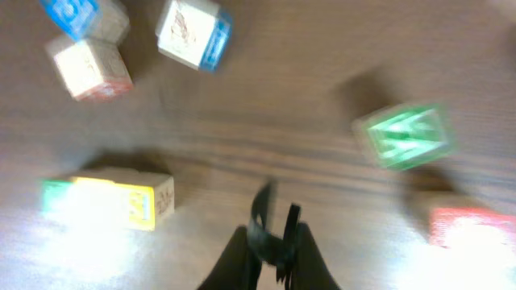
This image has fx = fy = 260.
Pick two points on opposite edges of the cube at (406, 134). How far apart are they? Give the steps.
True span ≈ 5.3 cm
Endpoints: (367, 148), (445, 122)
Span in the image = √((445 − 367)² + (148 − 122)²) = 82 px
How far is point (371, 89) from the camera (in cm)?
17.9
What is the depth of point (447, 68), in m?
0.170
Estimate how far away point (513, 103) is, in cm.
16.7
